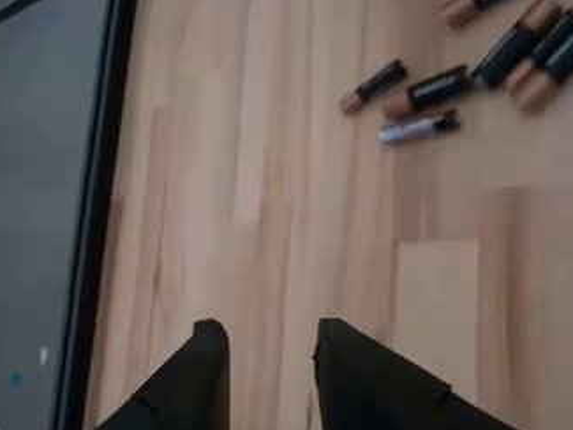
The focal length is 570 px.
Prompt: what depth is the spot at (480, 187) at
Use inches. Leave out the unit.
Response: 12.2

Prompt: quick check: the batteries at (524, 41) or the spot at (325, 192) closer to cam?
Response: batteries at (524, 41)

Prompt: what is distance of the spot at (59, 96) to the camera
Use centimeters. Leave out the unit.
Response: 206.4

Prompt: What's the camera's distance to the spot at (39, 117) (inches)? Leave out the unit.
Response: 83.1

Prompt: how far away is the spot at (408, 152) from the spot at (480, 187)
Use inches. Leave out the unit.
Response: 1.8

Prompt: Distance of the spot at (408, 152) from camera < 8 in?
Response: no

